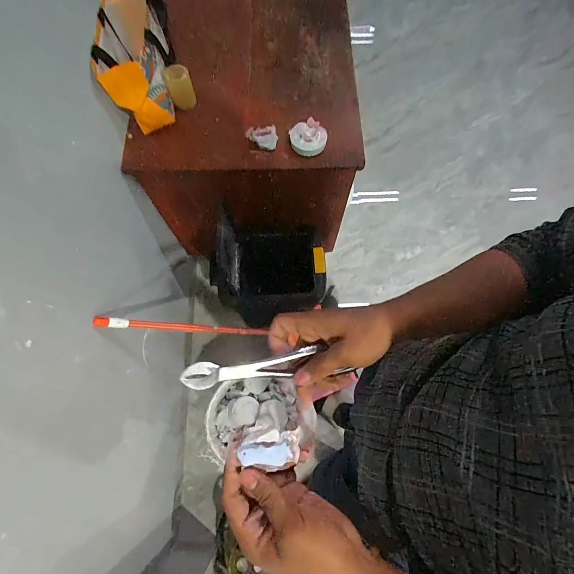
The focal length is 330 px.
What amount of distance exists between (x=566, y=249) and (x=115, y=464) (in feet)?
3.274

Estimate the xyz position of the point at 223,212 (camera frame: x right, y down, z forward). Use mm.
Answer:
(-204, -237, 1054)

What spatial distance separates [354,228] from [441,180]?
48.8 centimetres

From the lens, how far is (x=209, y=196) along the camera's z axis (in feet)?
3.406

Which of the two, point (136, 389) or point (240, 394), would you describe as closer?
point (136, 389)

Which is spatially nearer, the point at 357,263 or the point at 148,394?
the point at 148,394

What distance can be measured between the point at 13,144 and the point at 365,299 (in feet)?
4.264

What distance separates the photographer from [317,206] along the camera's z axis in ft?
3.333

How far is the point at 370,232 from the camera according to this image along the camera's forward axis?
152.5cm

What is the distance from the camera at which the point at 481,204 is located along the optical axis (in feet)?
5.168

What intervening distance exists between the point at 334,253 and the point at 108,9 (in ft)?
3.507

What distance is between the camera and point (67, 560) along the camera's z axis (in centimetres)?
60.5

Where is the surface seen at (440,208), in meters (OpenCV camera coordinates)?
(0.734, -0.373, 1.559)

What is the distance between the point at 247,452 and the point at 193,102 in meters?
0.952

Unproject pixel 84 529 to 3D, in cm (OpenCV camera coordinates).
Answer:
(-42.4, 50.6, 67.0)

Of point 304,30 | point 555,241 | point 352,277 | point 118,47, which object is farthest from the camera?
point 352,277

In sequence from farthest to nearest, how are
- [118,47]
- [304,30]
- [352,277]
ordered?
[352,277] > [304,30] > [118,47]

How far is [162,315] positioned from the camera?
1.133 m

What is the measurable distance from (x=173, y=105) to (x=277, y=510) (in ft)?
3.261

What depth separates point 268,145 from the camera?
885mm

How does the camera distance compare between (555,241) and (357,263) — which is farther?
(357,263)

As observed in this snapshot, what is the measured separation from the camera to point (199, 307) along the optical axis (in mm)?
1483

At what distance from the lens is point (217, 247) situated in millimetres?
1087
